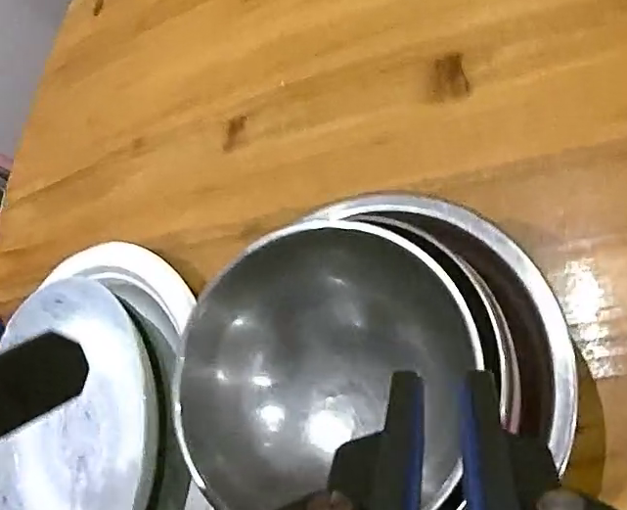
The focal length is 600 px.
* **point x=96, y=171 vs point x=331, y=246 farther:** point x=96, y=171
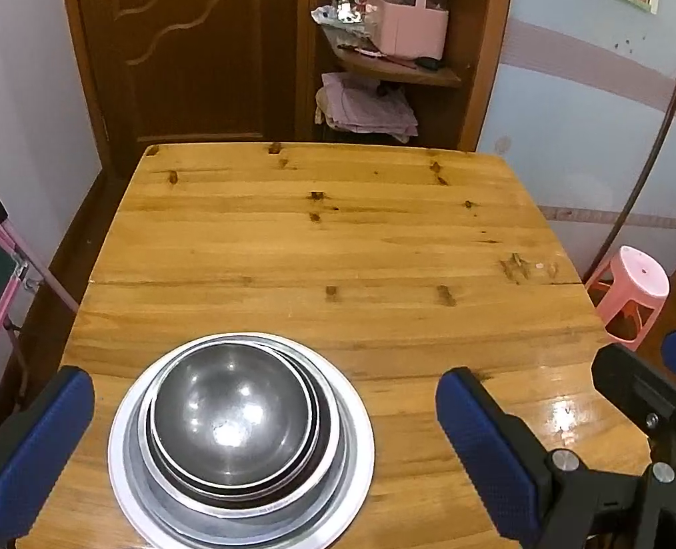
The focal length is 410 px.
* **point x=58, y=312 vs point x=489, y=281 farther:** point x=58, y=312
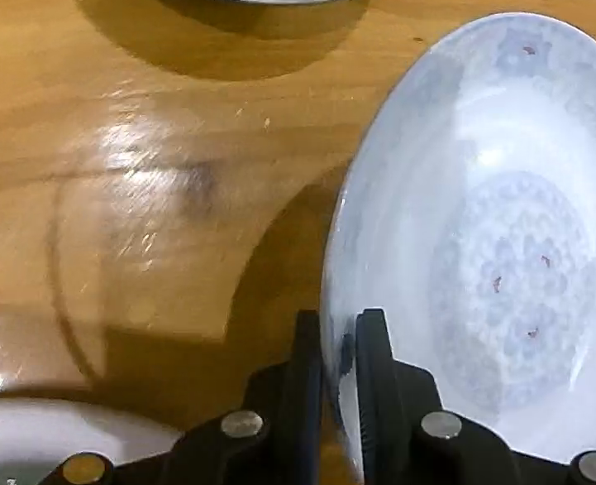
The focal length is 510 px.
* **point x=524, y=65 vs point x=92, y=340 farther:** point x=92, y=340
